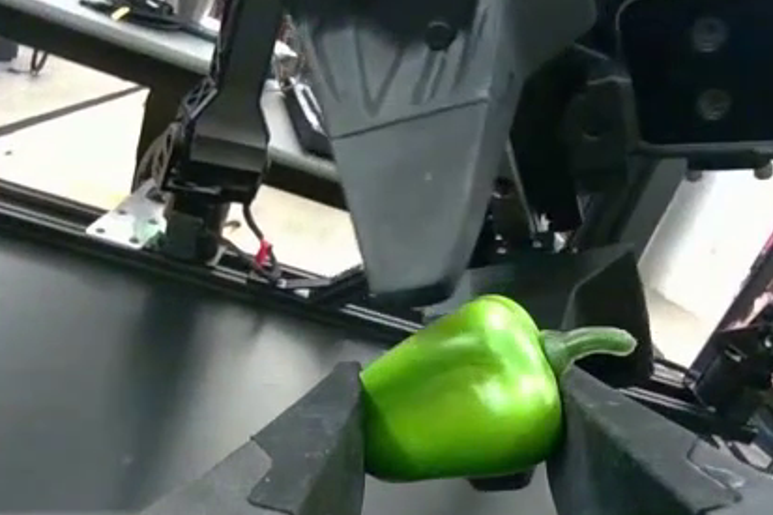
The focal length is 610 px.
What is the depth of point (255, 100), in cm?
50.2
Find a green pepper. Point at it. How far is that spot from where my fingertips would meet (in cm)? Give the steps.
Where the fingertips would meet: pixel (456, 388), depth ≈ 11.0 cm
Green pepper: pixel (459, 390), depth ≈ 8.7 cm
Forward = object depth - fingertip depth = 8.7 - 11.0 = -2.3 cm
Right of the fingertips ≈ -0.2 cm
Down from the fingertips ≈ -0.4 cm
Distance = sqrt(forward^2 + right^2 + down^2) = sqrt((-2.3)^2 + (-0.2)^2 + (-0.4)^2) = 2.3 cm
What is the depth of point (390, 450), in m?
0.089
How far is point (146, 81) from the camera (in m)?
0.836
